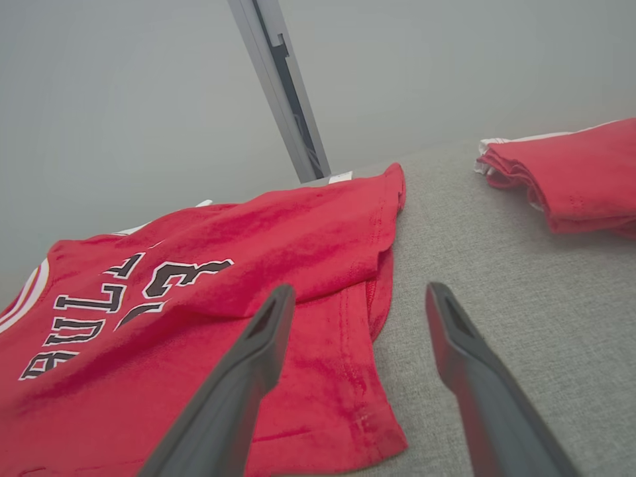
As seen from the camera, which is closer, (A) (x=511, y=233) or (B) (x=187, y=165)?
(A) (x=511, y=233)

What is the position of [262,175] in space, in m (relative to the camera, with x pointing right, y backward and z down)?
(-0.112, -0.693, -0.128)

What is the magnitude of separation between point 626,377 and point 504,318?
0.054 m

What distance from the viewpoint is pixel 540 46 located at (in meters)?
0.527

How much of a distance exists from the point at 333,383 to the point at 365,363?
0.018 m

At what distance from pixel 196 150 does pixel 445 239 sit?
57.1 cm

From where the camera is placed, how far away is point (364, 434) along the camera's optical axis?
13.5 centimetres

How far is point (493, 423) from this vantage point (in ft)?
0.194

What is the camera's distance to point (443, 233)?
23.1 centimetres

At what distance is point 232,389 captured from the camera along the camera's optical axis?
0.070 m

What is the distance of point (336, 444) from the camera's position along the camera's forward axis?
0.136 meters

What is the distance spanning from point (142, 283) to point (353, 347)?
0.202m

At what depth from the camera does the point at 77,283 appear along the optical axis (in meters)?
0.310

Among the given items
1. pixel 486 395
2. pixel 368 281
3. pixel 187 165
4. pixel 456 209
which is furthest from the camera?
pixel 187 165

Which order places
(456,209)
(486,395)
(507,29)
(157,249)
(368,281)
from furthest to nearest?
(507,29), (157,249), (456,209), (368,281), (486,395)

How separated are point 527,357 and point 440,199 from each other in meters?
0.155

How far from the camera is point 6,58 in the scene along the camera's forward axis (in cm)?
56.7

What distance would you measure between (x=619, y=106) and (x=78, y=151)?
3.468 ft

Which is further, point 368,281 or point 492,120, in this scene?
point 492,120

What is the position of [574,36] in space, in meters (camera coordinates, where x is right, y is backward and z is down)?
(0.447, -0.513, -0.355)

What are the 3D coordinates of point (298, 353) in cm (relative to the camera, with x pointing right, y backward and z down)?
(-1.0, -17.9, 6.2)

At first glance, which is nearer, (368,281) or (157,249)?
(368,281)

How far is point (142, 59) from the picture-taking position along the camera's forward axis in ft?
1.880
